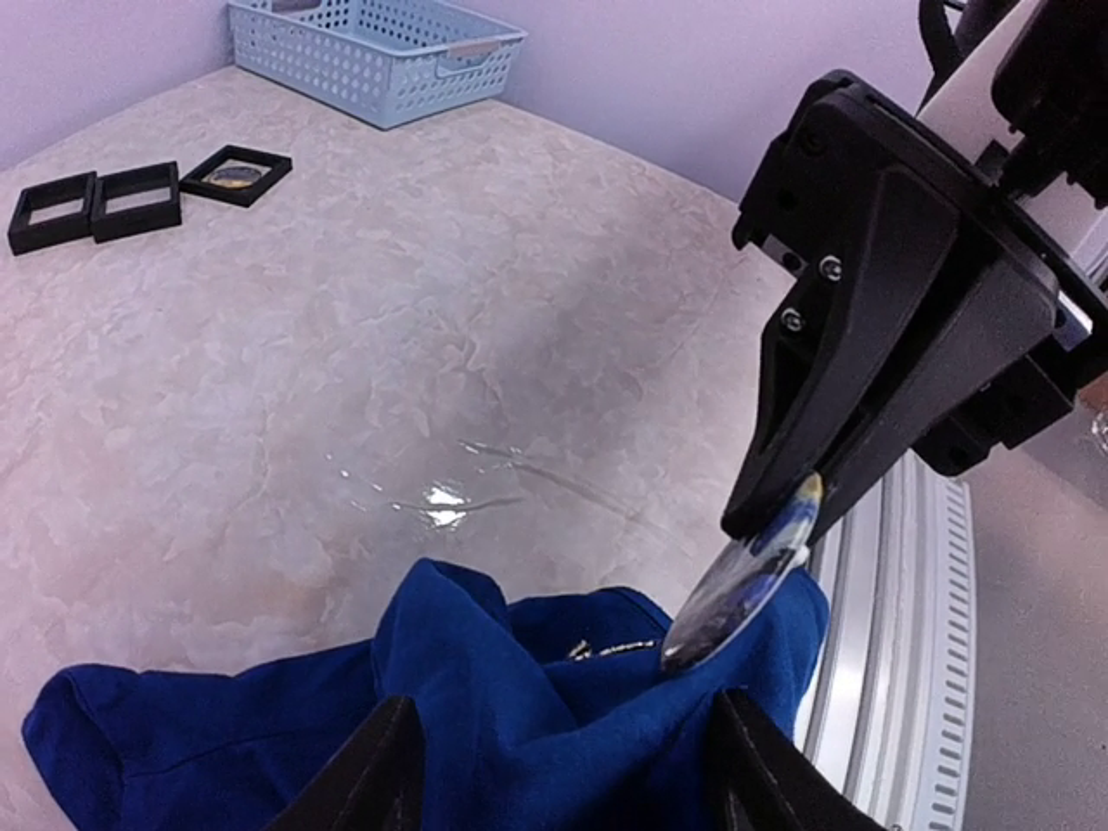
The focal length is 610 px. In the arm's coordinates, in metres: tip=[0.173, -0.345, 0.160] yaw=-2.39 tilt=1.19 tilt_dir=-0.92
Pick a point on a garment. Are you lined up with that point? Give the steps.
Garment: at (544, 740)
Going straight down, the gripper lands at: (554, 724)
Offset right in the picture ≈ -0.002 m
Offset up in the picture ≈ -0.004 m
Picture right, in the arm's axes = (cos(yaw), sin(yaw)) = (cos(-2.39), sin(-2.39)) = (-0.731, -0.683)
Picture up, in the arm's axes = (-sin(yaw), cos(yaw)) = (0.683, -0.731)
Move = offset right · picture right + offset up · picture up = -0.002 · (-0.731, -0.683) + (-0.004) · (0.683, -0.731) = (-0.001, 0.004) m
New position = tip + move = (0.173, -0.345) + (-0.001, 0.004) = (0.172, -0.341) m
Length of the move = √((-0.001)² + 0.004²) = 0.004 m
Lined up (within 0.02 m)? 0.004 < 0.02, so yes
